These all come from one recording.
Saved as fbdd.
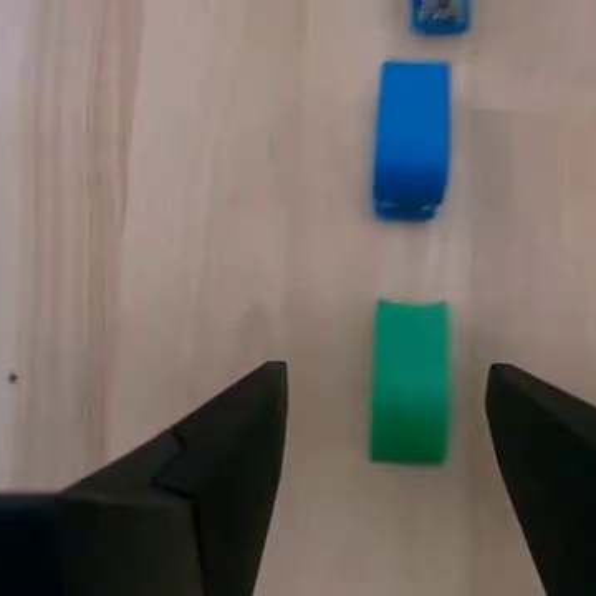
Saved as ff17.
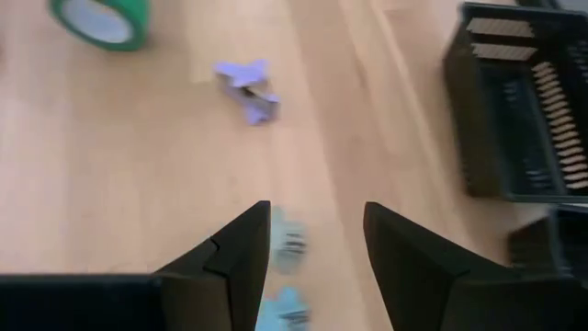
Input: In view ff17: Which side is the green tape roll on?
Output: left
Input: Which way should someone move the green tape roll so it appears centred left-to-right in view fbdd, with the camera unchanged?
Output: left
